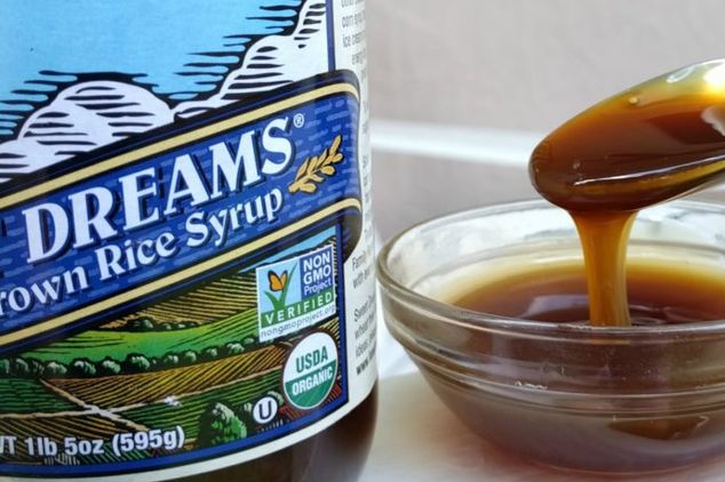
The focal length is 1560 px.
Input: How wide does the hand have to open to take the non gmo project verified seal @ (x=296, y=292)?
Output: roughly 12 millimeters
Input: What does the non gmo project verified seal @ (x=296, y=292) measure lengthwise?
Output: roughly 18 millimeters
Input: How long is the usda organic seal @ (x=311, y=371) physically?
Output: roughly 13 millimeters
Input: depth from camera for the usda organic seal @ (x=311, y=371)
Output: roughly 244 millimeters
